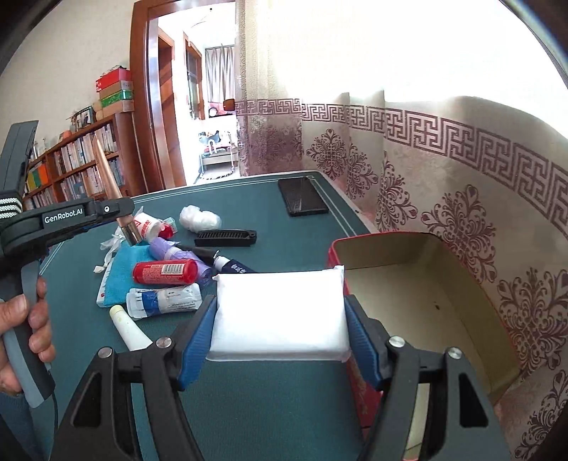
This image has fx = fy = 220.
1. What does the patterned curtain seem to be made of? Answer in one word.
fabric
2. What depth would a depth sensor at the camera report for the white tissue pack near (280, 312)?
It's 10.6 cm away.
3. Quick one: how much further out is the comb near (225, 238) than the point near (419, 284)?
The comb near (225, 238) sits 7.6 cm further back.
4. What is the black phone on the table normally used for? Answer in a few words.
making calls and sending messages
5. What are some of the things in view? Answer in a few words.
table, open box, phone, comb, tubes, white packet, curtain, books
